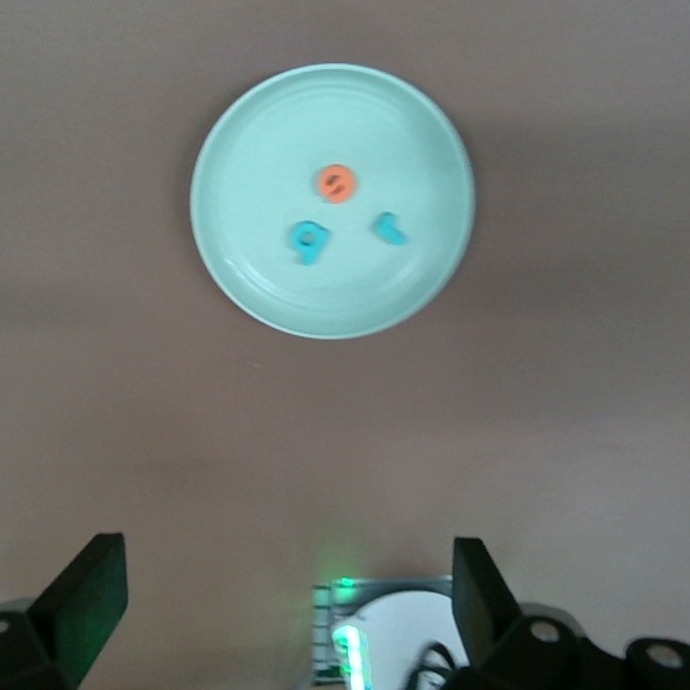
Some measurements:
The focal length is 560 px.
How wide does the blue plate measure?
About 19.8 cm.

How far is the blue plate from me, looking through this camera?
About 43.7 cm.

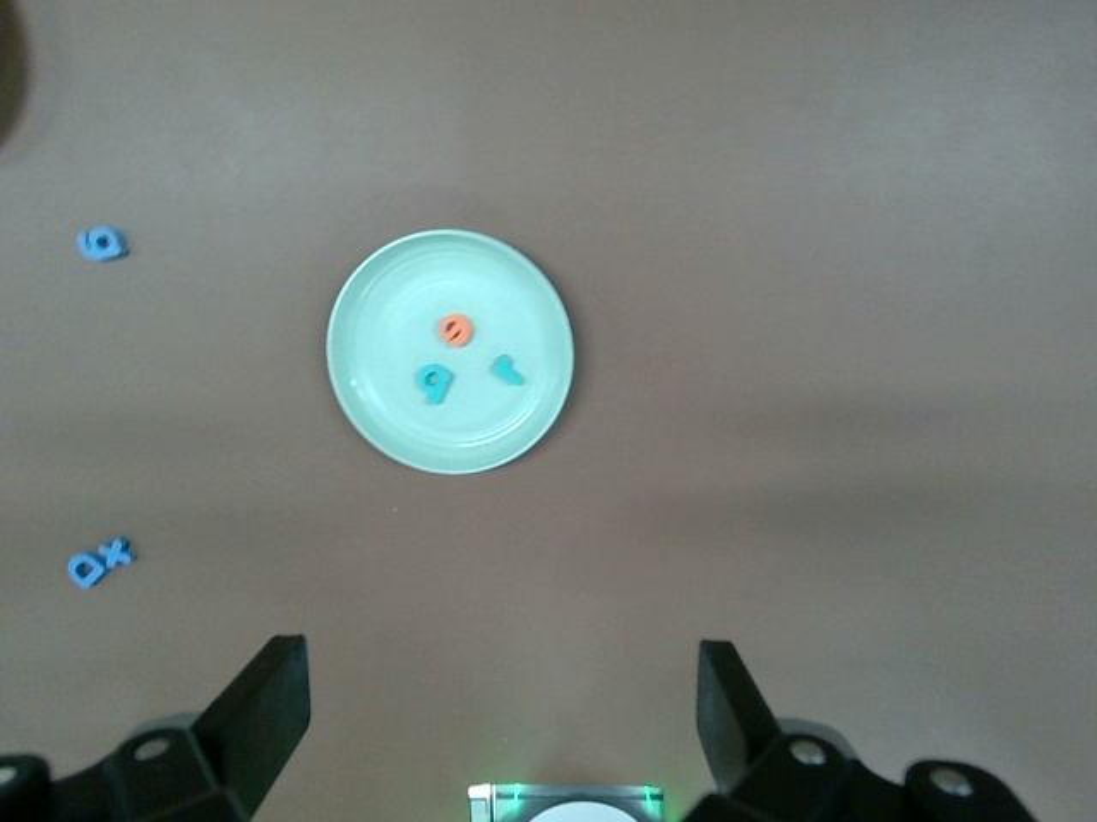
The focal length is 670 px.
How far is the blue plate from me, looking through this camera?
About 56.6 cm.

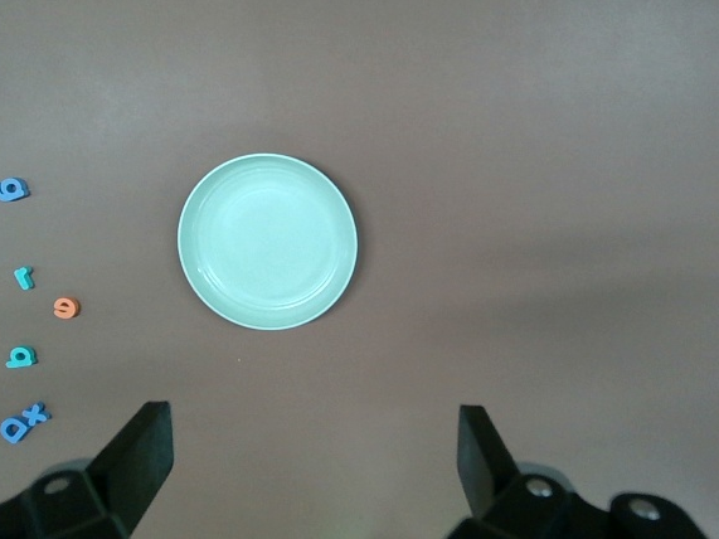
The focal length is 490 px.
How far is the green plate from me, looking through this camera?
About 55.7 cm.

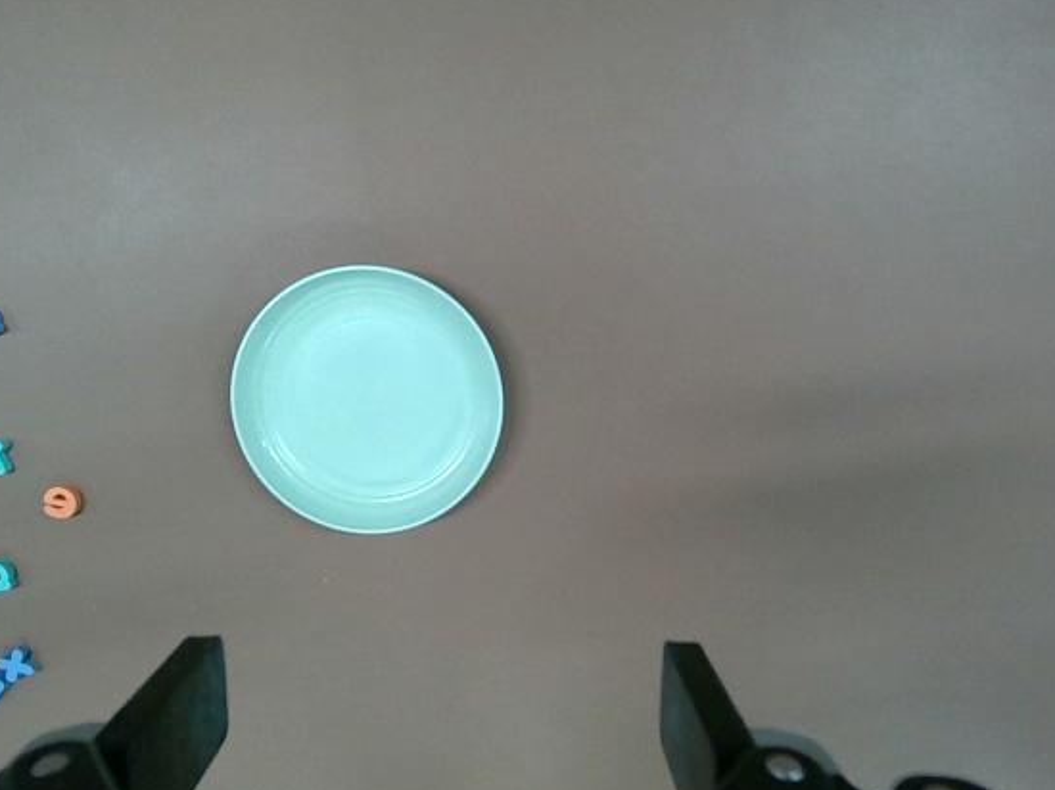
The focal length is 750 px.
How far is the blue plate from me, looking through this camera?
About 55.9 cm.

